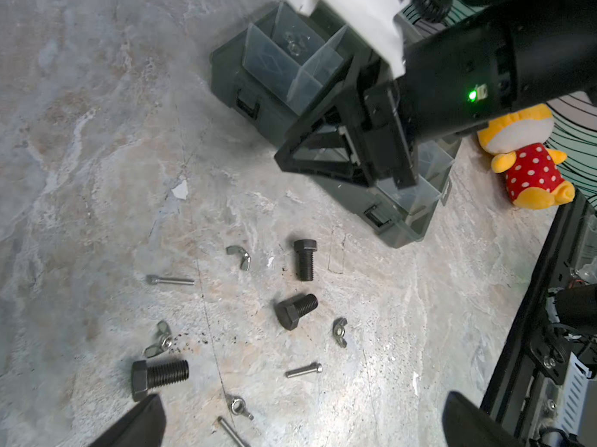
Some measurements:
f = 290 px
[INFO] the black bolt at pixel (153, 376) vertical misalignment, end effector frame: down: 4 in
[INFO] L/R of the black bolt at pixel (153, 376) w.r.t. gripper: left
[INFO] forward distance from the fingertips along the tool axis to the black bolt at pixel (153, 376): 4 in
